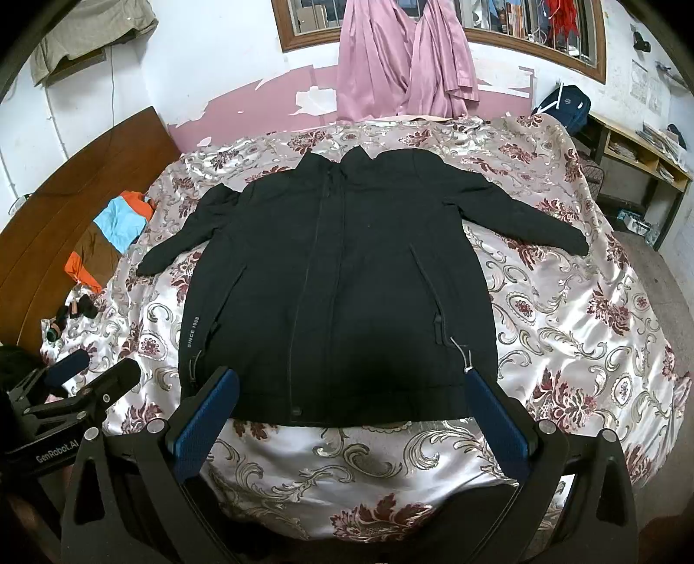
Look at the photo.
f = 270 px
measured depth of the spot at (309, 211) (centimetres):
57.9
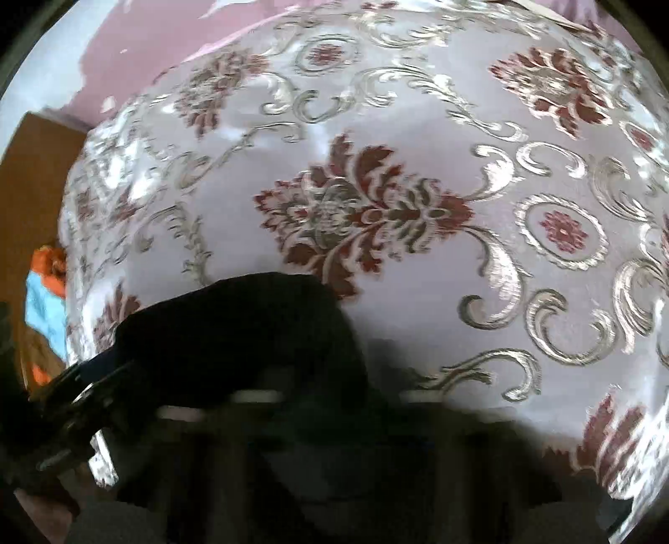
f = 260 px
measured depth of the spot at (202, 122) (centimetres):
28.8
